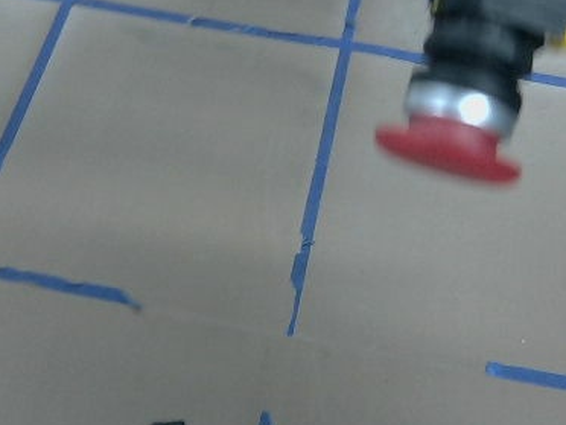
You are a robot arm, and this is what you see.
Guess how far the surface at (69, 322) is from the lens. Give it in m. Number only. 0.496
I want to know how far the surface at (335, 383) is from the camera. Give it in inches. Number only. 18.6
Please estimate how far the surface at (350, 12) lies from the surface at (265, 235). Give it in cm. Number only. 21.7
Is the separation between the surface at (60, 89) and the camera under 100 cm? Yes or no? Yes
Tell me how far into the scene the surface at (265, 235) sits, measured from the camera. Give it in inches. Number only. 20.4
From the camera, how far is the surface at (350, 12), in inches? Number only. 23.6
